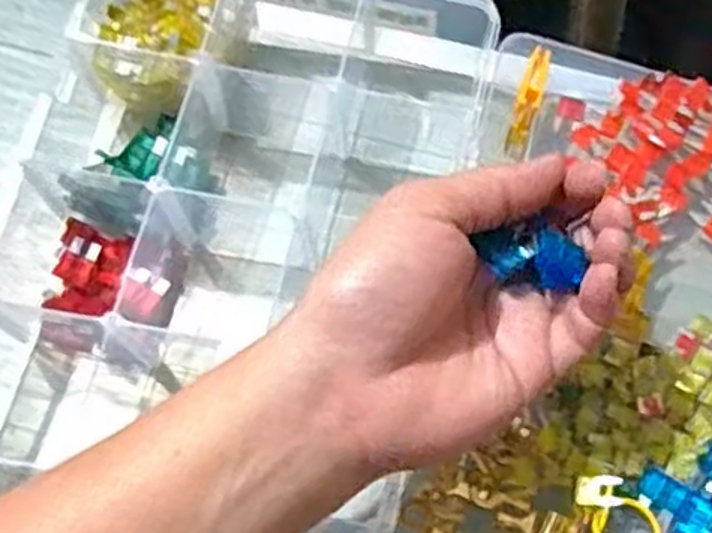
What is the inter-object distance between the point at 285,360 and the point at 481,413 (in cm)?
6.2

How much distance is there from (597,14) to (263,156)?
702 mm

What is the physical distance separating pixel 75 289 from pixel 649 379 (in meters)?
0.234

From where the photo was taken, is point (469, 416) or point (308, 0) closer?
point (469, 416)

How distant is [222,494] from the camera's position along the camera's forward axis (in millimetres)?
266

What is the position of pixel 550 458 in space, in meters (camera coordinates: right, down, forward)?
(0.072, 0.071, 0.337)

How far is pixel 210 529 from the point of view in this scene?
0.266 meters

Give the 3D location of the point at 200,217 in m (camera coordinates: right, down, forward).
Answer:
(-0.066, -0.020, 0.412)

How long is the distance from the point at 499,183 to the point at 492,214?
10 mm

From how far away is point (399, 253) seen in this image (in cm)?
27.3

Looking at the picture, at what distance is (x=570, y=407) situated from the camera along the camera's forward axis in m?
0.345

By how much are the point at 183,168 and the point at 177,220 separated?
2.3 centimetres

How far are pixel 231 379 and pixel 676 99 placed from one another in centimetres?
23.5

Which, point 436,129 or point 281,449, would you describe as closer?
point 281,449

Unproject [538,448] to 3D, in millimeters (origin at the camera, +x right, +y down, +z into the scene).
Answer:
(68, 67, 338)

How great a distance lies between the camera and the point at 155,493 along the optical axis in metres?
0.264

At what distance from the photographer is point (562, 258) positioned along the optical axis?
11.93 inches

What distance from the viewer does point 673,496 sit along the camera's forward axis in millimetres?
339

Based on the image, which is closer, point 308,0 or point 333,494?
point 333,494

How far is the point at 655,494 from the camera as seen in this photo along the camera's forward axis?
34.0 centimetres

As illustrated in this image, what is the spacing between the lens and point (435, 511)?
0.330 meters
